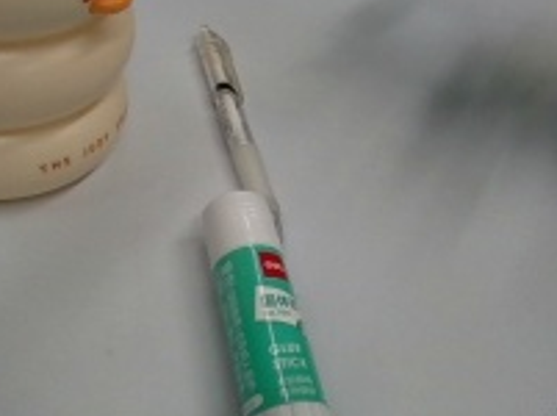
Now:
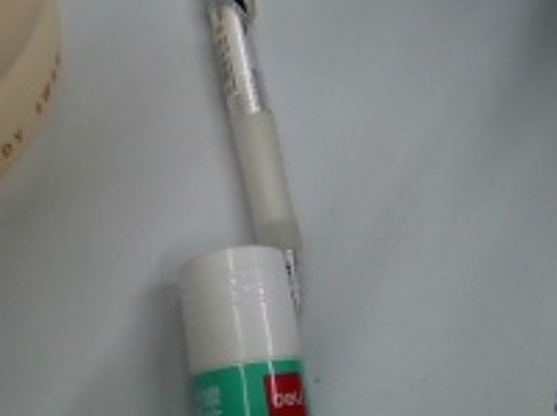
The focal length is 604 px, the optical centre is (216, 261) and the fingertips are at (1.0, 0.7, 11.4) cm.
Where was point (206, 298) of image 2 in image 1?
[217, 219]
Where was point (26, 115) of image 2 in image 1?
[111, 126]
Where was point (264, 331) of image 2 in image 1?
[255, 227]
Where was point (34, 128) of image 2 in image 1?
[113, 138]
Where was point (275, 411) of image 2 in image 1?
[266, 269]
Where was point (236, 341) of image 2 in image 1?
[238, 235]
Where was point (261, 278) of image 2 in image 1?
[252, 204]
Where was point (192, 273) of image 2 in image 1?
[208, 214]
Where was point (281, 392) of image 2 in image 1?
[270, 261]
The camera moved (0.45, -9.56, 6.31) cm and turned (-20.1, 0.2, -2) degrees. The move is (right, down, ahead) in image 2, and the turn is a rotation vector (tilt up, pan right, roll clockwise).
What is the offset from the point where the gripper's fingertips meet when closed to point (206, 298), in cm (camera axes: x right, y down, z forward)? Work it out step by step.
Match in image 1: (217, 219)
Lens distortion: small
With the camera's turn undone = (217, 219) rotated by (20.1, -0.2, 2) degrees = (220, -9)
Disparity in y = -9 − 298 = -307 px
Pixels from centre = -9 − 261 = -270 px
Depth = (focal length × move down − pixels from centre × move ahead) ÷ disparity = (604 × (-9.56) − (-270) × 6.31) ÷ (-307) = (-5774.24 − (-1703.7)) ÷ (-307) = -4070.54 ÷ (-307) = 13.3 cm
Right of the camera = (x − centre x) × depth ÷ focal length = (206 − 216) × 13.3 ÷ 604 = -0.2 cm
Down from the camera = (y − centre y) × depth ÷ focal length = (298 − 261) × 13.3 ÷ 604 = 0.8 cm
From the fingertips = (right, down, depth) − fingertips = (-0.2, 0.8, 13.3) − (1.0, 0.7, 11.4) = (-1.2, 0.1, 1.9) cm
If I closed now, would that point be between the fingertips? no
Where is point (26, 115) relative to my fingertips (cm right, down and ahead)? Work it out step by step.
Match in image 1: (111, 126)
Lens distortion: small
With the camera's turn undone = (111, 126) rotated by (20.1, -0.2, 2) degrees = (101, -131)
Disparity in y = -131 − 115 = -246 px
Pixels from centre = -131 − 261 = -392 px
Depth = (focal length × move down − pixels from centre × move ahead) ÷ disparity = (604 × (-9.56) − (-392) × 6.31) ÷ (-246) = (-5774.24 − (-2473.52)) ÷ (-246) = -3300.72 ÷ (-246) = 13.4 cm
Right of the camera = (x − centre x) × depth ÷ focal length = (26 − 216) × 13.4 ÷ 604 = -4.2 cm
Down from the camera = (y − centre y) × depth ÷ focal length = (115 − 261) × 13.4 ÷ 604 = -3.2 cm
From the fingertips = (right, down, depth) − fingertips = (-4.2, -3.2, 13.4) − (1.0, 0.7, 11.4) = (-5.2, -3.9, 2.0) cm
If I closed now, would that point be between the fingertips? no
